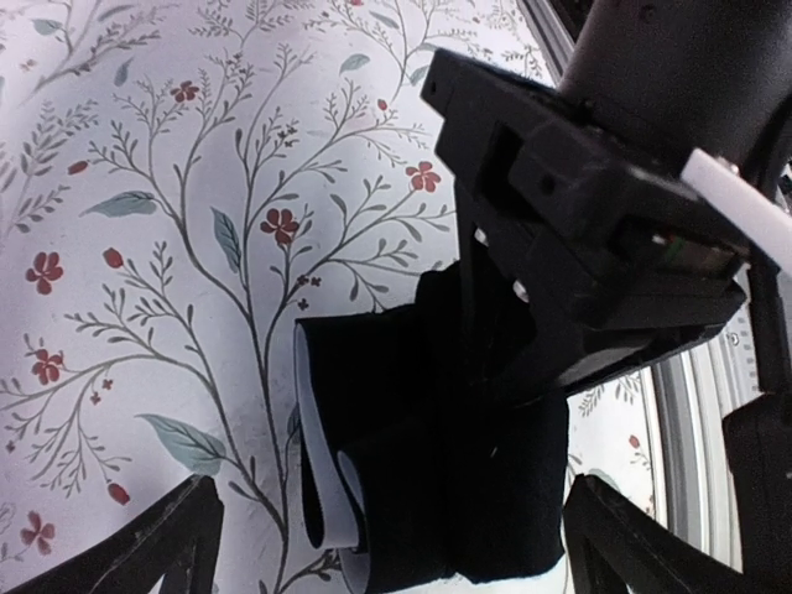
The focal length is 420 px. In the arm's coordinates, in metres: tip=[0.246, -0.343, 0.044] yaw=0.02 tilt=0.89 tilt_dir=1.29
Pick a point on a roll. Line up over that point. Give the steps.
Roll: pixel (421, 470)
Where the gripper would land: (378, 499)
Gap right in the image ~ 0.015 m
Gap up in the image ~ 0.008 m
Image right, in the arm's axes = (cos(yaw), sin(yaw)) = (cos(0.02), sin(0.02)) = (1.000, 0.020)
Image up, in the arm's axes = (-sin(yaw), cos(yaw)) = (-0.020, 1.000)
Move = gap right * image right + gap up * image up = 0.015 * (1.000, 0.020) + 0.008 * (-0.020, 1.000) = (0.015, 0.008) m
Target = tip + move = (0.246, -0.343) + (0.015, 0.008) = (0.261, -0.335) m
Length of the move = sqrt(0.015**2 + 0.008**2) = 0.017 m
Already lined up (within 0.02 m)? 0.017 < 0.02, so yes
